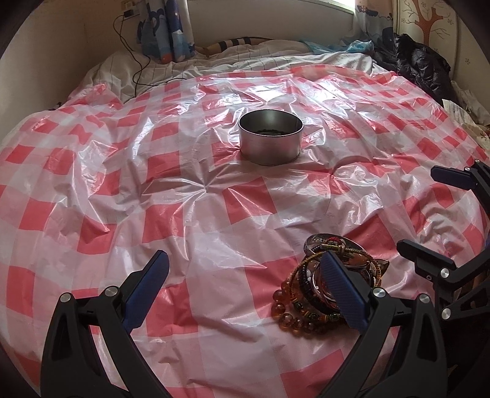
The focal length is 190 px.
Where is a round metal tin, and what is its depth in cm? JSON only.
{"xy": [270, 137], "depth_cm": 23.5}
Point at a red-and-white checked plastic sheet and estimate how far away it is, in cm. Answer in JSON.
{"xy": [214, 232], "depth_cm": 20.4}
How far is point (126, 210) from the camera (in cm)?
23.7
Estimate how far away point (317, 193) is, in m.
0.218
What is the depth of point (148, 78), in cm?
59.2
